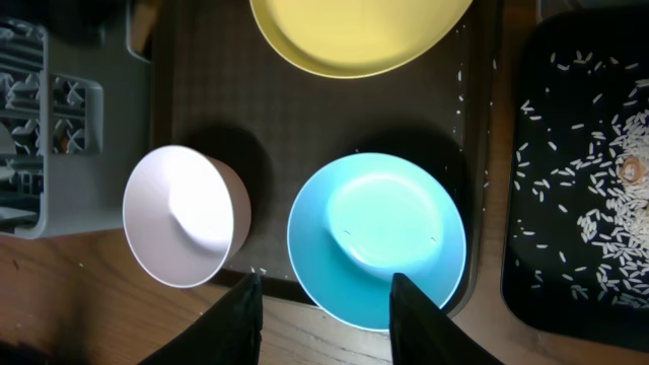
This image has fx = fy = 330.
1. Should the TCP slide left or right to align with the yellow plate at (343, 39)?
right
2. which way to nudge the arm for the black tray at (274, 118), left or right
left
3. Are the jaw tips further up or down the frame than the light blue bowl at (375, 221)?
down
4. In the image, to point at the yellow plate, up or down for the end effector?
up
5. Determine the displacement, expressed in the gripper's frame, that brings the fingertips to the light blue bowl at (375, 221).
right 4 cm, down 7 cm and forward 15 cm
